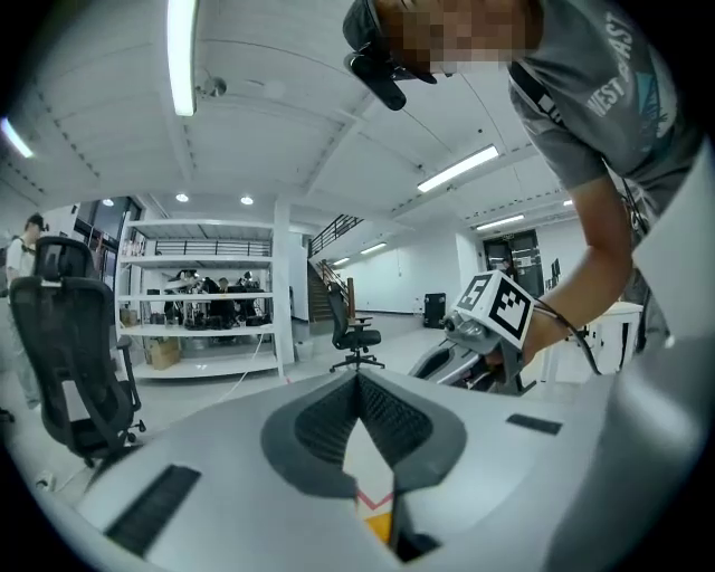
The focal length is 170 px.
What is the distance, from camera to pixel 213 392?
1.280 metres
